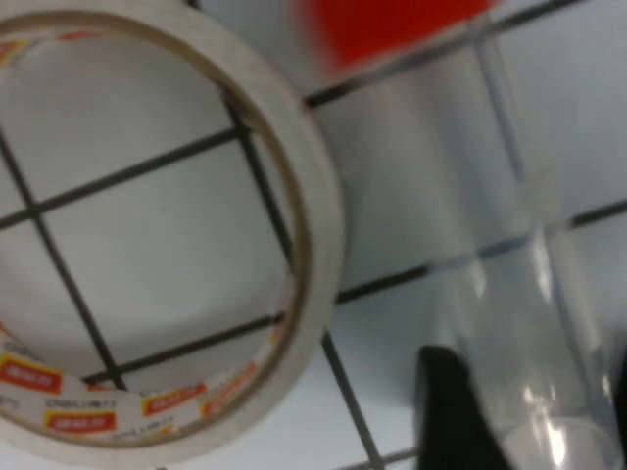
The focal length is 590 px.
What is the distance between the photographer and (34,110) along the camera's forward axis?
0.129 meters

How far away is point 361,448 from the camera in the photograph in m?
0.138

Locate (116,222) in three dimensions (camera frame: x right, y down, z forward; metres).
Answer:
(-0.044, -0.004, 0.132)

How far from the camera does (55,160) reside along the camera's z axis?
130mm

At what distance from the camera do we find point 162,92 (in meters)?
0.125

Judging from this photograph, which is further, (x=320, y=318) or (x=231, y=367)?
(x=231, y=367)

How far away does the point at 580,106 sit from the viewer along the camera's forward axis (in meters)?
0.118

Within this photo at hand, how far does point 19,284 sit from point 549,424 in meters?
0.119

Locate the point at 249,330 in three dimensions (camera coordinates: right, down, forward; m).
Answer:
(-0.015, 0.020, 0.131)

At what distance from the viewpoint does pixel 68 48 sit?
12.5 cm

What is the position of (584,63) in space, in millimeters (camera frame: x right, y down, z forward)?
(52, -34, 116)

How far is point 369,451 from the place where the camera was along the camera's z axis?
0.450ft

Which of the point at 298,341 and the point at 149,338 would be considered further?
the point at 149,338

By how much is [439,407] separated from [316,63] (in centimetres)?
6.8

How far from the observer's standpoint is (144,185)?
129 millimetres

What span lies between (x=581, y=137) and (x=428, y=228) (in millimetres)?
35

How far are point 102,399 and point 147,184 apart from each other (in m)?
0.047

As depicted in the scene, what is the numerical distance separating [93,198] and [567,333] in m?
0.104

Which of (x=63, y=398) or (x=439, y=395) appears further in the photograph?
(x=63, y=398)

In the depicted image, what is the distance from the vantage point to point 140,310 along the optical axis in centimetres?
13.4

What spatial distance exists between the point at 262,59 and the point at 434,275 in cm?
5.8
